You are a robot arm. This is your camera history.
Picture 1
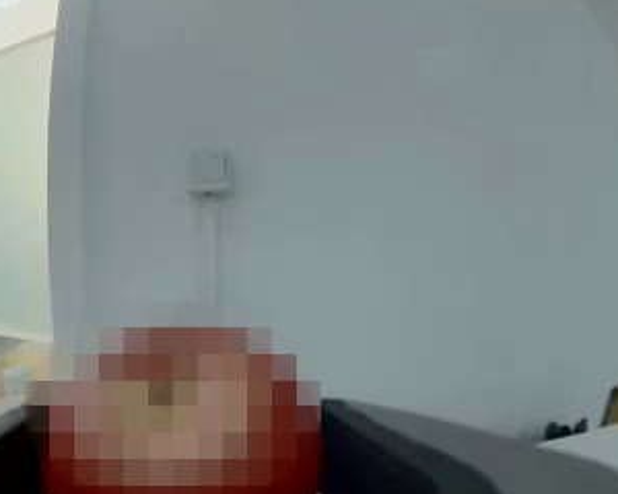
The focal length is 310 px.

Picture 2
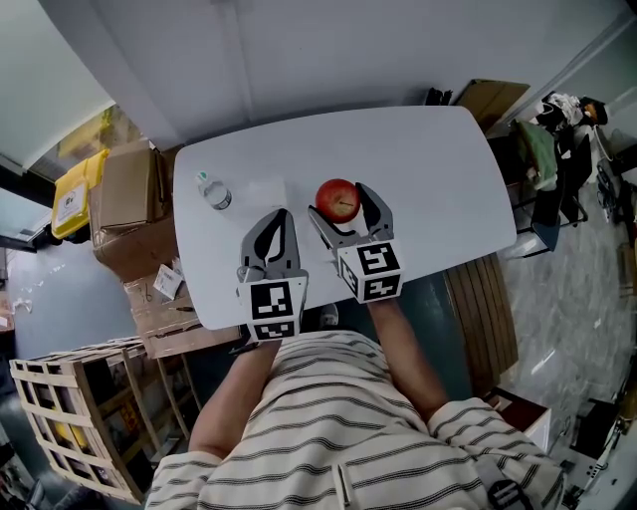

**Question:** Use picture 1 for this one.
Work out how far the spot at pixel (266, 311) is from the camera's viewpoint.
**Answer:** The spot at pixel (266, 311) sits about 0.581 meters away.

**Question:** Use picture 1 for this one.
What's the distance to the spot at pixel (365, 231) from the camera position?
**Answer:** Maybe 0.602 meters.

